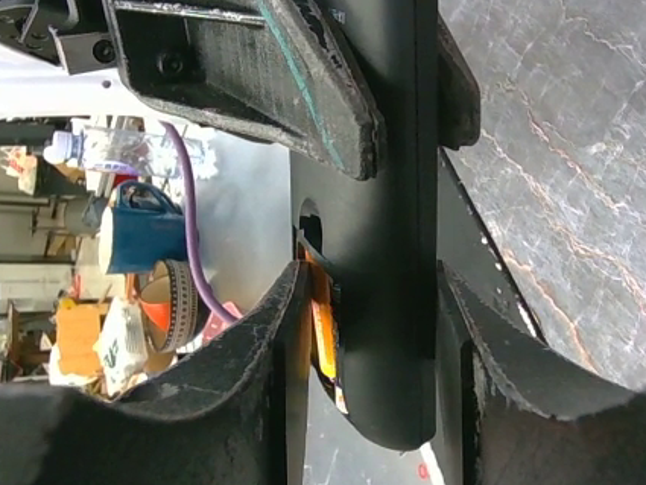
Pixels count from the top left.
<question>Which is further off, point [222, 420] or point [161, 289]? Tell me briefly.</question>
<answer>Between point [161, 289] and point [222, 420], the one that lies farther from the camera is point [161, 289].</answer>
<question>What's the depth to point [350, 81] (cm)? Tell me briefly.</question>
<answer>The estimated depth of point [350, 81] from the camera is 9.7 cm.</answer>
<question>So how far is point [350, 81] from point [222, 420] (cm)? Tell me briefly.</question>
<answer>Point [222, 420] lies at a distance from point [350, 81] of about 5.7 cm.</answer>
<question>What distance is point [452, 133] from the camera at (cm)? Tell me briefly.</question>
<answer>Measured from the camera, point [452, 133] is 10.8 cm away.</answer>
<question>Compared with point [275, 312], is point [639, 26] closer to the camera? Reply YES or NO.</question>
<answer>NO</answer>
